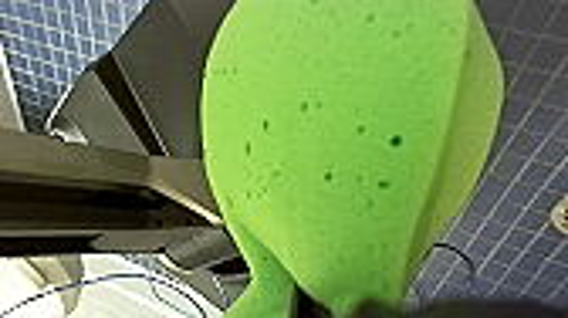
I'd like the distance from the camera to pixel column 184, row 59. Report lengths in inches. 17.0in
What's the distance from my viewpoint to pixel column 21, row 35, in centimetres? 84.6cm
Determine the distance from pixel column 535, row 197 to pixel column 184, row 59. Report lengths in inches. 28.6in
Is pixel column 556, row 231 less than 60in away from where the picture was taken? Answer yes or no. Yes
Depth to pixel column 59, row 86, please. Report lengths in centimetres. 89.7cm
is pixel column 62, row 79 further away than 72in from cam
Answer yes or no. No
